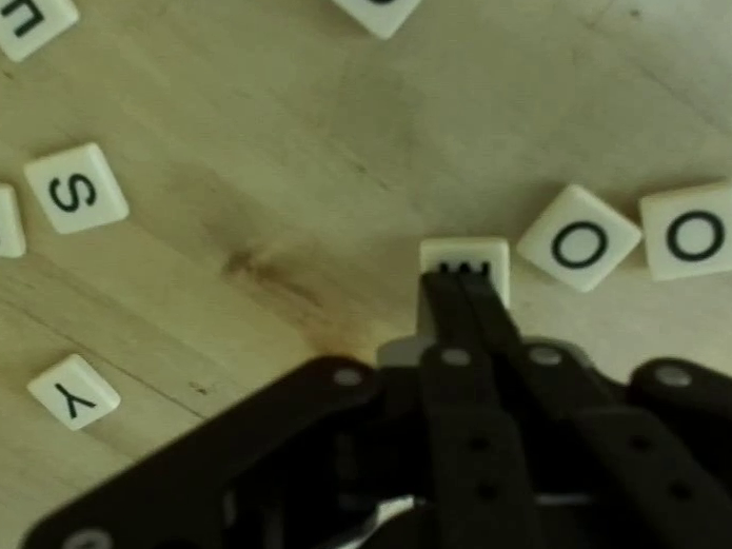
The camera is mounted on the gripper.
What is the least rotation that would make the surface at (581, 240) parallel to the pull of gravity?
88°.
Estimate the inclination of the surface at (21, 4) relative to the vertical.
89°.
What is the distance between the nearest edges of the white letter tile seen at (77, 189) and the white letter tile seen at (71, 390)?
4.0 cm.
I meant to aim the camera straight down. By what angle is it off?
32°.
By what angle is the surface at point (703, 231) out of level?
3°.
